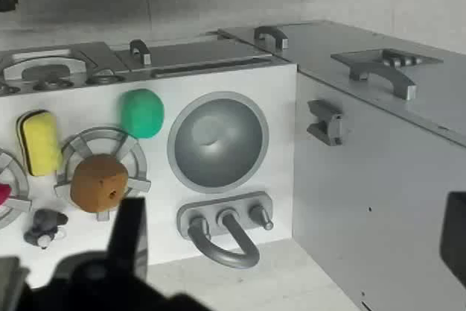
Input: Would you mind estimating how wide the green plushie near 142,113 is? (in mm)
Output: 64
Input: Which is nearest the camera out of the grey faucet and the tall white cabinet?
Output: tall white cabinet
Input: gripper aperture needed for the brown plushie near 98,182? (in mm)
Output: 81
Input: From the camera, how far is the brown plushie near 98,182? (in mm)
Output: 752
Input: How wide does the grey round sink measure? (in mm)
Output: 161
